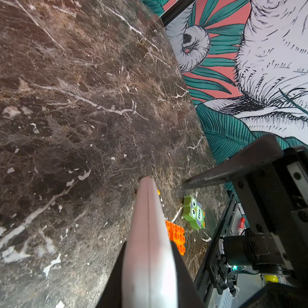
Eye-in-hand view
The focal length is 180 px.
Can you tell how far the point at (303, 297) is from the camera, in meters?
0.132
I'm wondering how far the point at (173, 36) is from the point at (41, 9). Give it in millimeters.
626
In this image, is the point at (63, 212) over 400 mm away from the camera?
Nope.
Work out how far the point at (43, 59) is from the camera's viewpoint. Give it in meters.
0.231
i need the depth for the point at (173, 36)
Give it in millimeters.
757
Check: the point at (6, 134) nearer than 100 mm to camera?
Nope.
